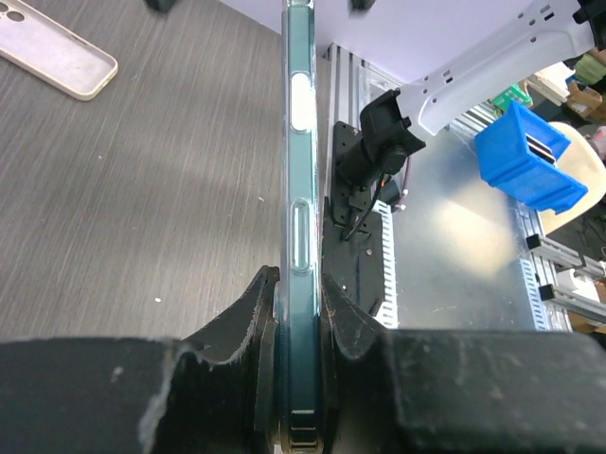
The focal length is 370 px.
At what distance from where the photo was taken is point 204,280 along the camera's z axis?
410mm

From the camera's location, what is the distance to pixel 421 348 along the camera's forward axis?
0.110 feet

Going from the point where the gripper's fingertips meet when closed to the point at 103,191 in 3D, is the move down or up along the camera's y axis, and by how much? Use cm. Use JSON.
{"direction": "up", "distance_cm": 5.8}

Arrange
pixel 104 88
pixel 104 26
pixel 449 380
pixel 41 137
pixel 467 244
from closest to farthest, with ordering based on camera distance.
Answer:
pixel 449 380 < pixel 41 137 < pixel 104 88 < pixel 104 26 < pixel 467 244

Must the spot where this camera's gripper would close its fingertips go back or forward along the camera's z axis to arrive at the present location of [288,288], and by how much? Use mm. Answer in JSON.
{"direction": "back", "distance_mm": 52}

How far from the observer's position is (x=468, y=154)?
82.0 cm

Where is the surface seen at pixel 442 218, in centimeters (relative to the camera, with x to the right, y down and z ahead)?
(25.2, -1.8, 67.4)

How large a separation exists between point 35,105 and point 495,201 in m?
0.81

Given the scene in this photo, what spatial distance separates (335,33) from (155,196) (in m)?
0.51

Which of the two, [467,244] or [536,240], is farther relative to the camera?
[536,240]

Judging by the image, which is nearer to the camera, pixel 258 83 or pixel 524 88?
pixel 258 83

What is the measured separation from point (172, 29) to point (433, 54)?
49.6 centimetres

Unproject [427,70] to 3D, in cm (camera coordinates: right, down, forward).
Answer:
(25.8, -33.2, 77.2)

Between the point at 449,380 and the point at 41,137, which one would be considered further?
the point at 41,137

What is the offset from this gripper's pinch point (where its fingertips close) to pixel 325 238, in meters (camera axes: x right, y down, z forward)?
(0.033, -0.005, 0.368)

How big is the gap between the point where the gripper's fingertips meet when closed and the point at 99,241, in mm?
301

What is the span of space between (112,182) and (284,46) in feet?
1.16

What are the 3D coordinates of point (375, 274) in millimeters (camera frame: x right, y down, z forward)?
(103, 66, 535)

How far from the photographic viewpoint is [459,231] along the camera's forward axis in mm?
684

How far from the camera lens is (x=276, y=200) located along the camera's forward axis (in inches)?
19.81

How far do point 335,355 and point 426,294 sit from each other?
547 mm

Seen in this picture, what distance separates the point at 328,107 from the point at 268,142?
6.46 inches

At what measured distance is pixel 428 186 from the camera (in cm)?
69.2

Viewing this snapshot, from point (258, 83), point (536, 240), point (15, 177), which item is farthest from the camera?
point (536, 240)

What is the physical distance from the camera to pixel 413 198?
0.66 metres

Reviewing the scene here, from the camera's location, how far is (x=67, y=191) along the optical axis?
0.38m

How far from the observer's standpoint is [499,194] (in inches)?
32.14
